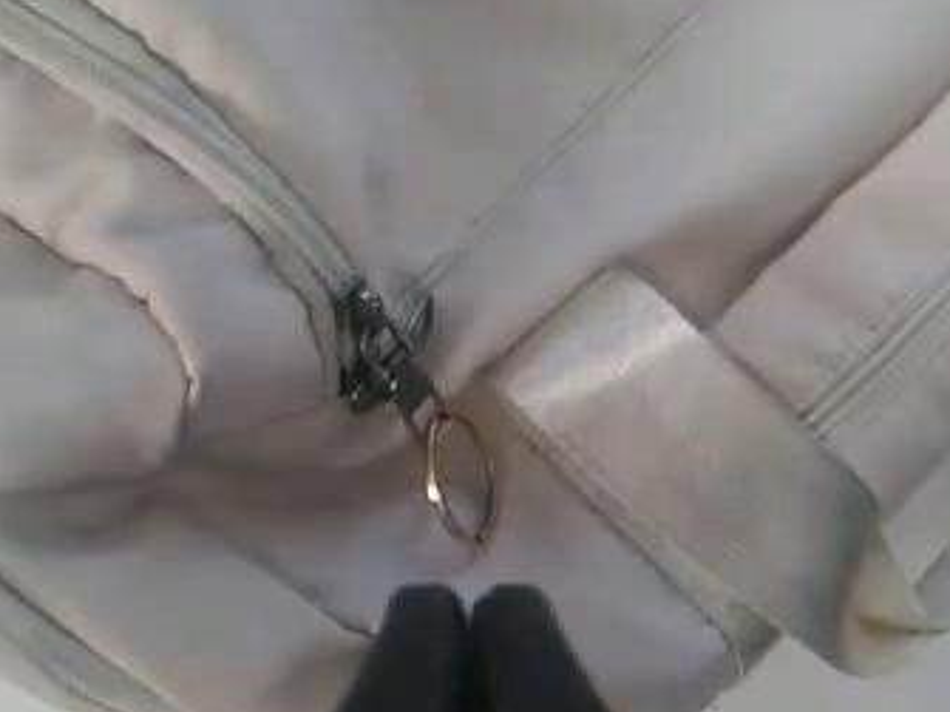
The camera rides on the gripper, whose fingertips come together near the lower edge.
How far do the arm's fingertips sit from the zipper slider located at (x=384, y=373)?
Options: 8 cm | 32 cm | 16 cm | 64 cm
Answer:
16 cm
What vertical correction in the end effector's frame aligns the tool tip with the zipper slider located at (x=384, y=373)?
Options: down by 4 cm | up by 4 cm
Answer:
down by 4 cm
